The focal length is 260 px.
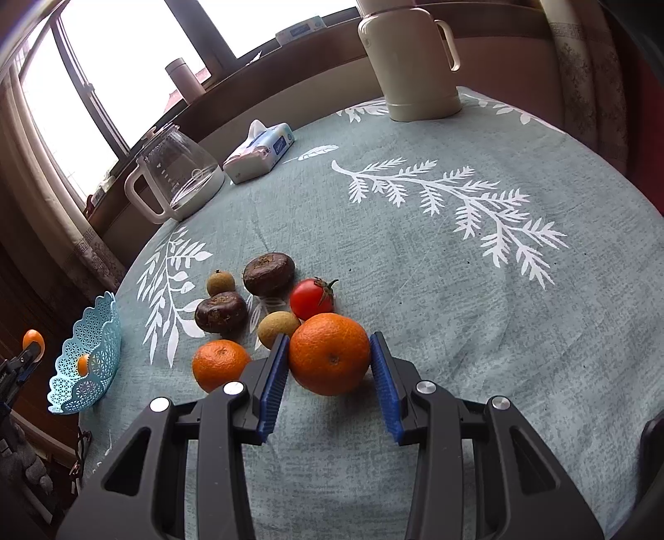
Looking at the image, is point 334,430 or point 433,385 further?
point 334,430

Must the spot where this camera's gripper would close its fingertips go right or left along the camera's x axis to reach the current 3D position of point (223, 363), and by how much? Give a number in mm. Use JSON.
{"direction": "left", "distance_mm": 66}

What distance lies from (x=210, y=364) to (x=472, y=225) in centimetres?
19.7

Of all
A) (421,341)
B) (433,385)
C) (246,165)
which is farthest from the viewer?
(246,165)

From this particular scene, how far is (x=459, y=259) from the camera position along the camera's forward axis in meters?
0.148

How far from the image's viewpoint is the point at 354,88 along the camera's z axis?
1.713 feet

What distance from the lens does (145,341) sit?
245 millimetres

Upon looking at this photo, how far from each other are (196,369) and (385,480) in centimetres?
12.8

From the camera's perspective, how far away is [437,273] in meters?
0.149

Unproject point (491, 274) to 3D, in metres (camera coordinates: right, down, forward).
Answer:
(0.097, 0.000, 0.131)

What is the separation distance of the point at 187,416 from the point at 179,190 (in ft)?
1.789

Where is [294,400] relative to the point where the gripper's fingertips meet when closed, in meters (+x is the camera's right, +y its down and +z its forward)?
(-0.021, 0.036, 0.005)

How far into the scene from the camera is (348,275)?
0.180m

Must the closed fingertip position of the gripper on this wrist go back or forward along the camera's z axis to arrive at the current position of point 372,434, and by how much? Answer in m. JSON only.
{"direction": "back", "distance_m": 0.025}

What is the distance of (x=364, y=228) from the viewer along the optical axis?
0.204 meters

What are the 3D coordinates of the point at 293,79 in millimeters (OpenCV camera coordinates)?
(-93, -495, 507)

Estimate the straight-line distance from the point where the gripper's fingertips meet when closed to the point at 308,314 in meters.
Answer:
0.033

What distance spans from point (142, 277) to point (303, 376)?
0.408 metres

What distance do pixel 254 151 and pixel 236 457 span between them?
0.426m

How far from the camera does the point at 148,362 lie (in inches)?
8.58

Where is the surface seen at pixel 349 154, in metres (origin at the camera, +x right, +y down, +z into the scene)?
(0.025, -0.153, 0.303)

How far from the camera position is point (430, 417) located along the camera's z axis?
63mm

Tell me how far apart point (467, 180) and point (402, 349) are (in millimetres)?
160

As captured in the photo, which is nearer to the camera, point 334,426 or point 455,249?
point 334,426

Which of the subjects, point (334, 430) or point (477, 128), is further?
point (477, 128)

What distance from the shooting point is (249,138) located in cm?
44.2

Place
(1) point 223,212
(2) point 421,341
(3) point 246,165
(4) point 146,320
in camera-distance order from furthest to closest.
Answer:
(3) point 246,165, (1) point 223,212, (4) point 146,320, (2) point 421,341
